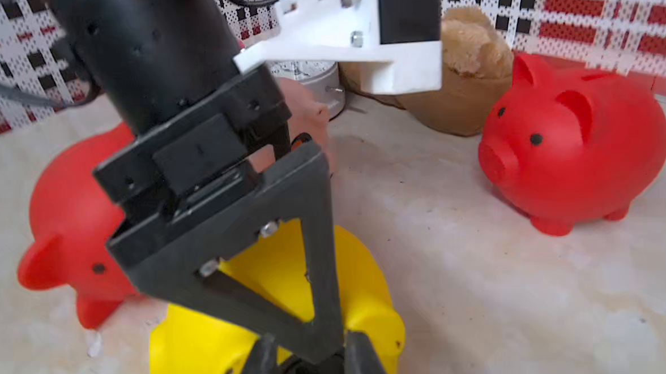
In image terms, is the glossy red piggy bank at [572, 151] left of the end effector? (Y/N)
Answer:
N
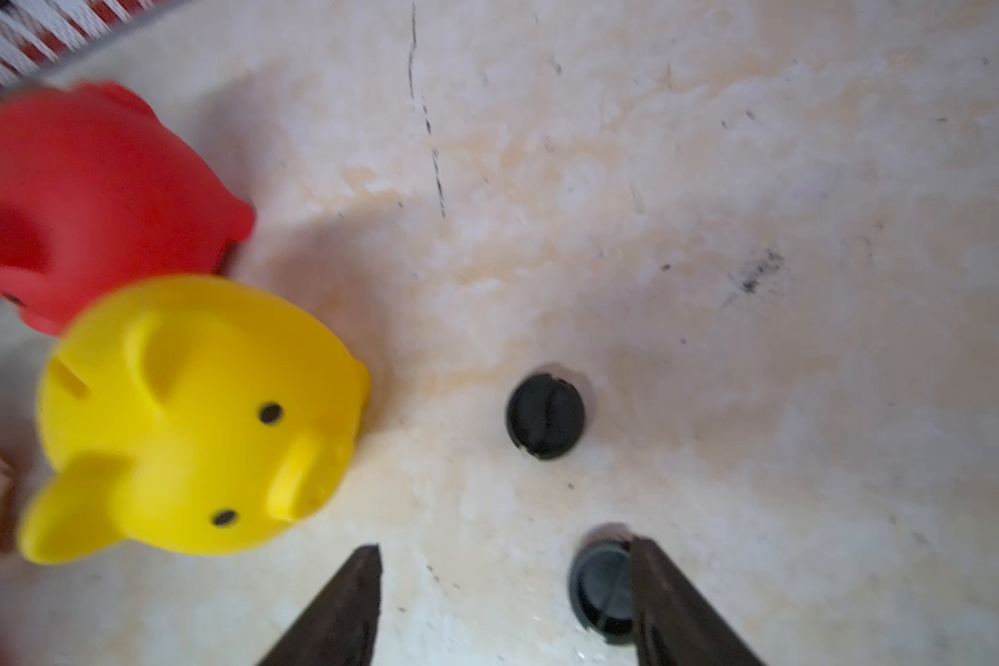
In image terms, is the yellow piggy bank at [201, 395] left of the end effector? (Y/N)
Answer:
Y
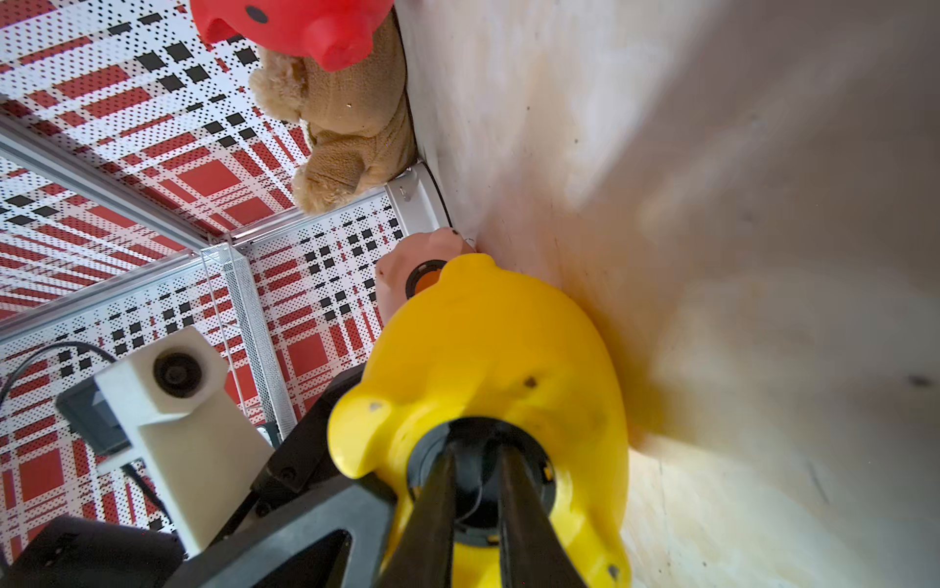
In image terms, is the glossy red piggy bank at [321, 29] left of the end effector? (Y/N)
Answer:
Y
